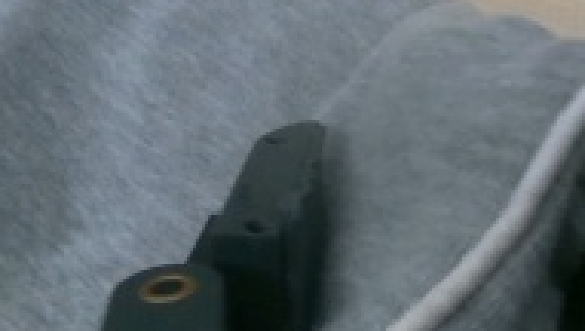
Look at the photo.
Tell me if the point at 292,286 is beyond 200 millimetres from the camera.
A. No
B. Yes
A. No
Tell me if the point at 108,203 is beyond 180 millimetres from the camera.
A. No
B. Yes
A. No
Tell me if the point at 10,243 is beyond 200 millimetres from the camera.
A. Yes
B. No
B. No
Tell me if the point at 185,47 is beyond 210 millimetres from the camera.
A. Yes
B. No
B. No
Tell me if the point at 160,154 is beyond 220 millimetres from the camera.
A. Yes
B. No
B. No
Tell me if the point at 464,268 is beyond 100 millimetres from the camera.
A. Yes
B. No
B. No
